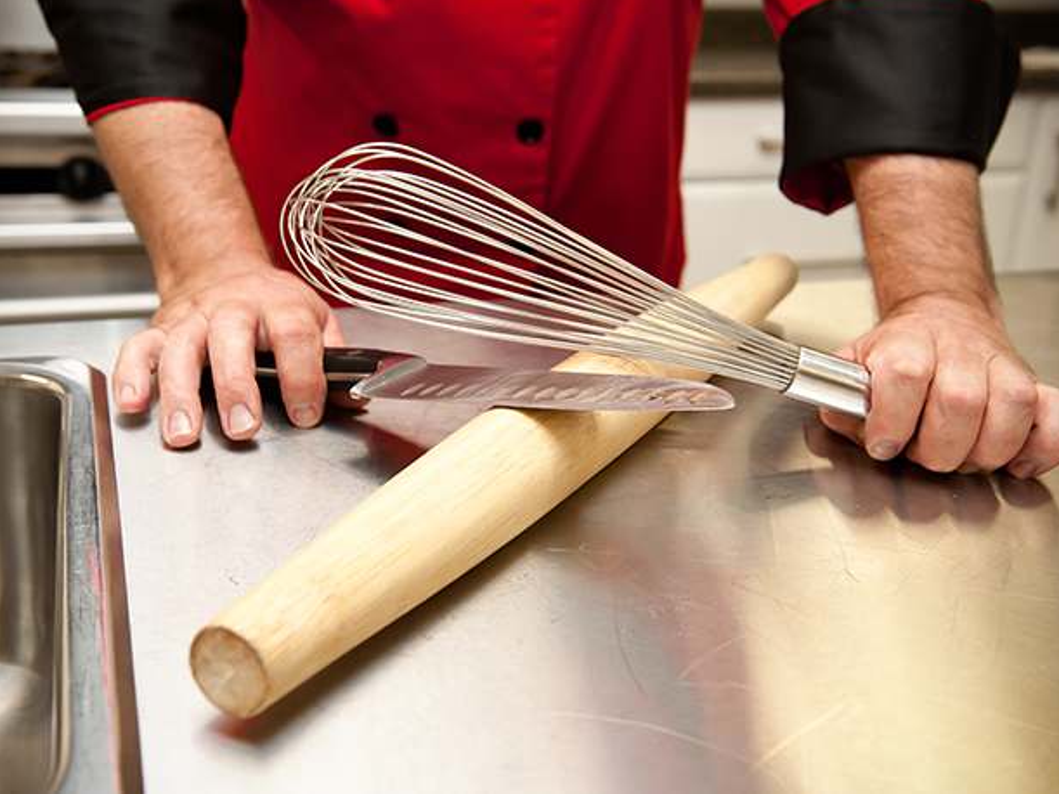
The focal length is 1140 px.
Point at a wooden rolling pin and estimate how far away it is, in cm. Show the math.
Pixel: (434, 520)
Endpoints: (205, 687), (792, 266)
Apparent span = √((792 − 205)² + (687 − 266)²) = 722 px
Real span ≈ 32.9 cm
Distance = focal length × real span / apparent span = 1140 × 32.9 / 722 = 51.9 cm
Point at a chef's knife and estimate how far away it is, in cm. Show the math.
Pixel: (503, 383)
Endpoints: (257, 366), (732, 401)
Apparent span = √((732 − 257)² + (401 − 366)²) = 476 px
Real span ≈ 25.9 cm
Distance = focal length × real span / apparent span = 1140 × 25.9 / 476 = 62.0 cm
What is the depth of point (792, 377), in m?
0.635
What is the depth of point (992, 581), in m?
0.563
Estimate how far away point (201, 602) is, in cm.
53.3
